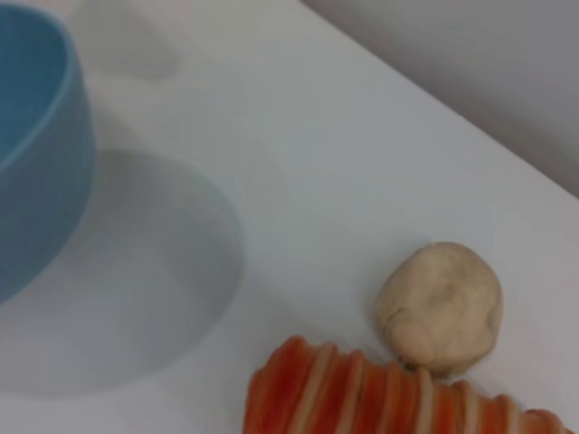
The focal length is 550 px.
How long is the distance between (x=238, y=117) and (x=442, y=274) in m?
0.174

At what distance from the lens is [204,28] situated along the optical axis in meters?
0.406

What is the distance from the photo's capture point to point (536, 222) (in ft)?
1.065

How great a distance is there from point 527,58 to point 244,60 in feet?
0.623

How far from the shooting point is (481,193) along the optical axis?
33.5cm

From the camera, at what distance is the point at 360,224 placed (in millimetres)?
314

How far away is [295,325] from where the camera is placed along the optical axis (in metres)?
0.275

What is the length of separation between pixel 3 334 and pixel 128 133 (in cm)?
13.9

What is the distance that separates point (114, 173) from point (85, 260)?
60 millimetres

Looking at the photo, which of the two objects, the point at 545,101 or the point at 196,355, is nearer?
the point at 196,355

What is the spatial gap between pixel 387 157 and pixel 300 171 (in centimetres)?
5.7

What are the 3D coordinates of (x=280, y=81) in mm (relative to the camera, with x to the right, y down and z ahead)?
(-11, -95, 380)

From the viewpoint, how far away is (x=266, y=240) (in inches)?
11.95

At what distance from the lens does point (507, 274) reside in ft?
0.993

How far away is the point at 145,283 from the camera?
0.282m

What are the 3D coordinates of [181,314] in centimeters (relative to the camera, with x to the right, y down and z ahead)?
(-5.7, 4.8, 27.4)

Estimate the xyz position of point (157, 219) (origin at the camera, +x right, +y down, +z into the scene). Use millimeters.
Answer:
(-77, 1, 306)

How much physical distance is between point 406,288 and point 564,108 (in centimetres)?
19.7

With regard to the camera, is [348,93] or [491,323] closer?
[491,323]

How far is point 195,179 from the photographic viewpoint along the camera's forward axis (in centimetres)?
32.4
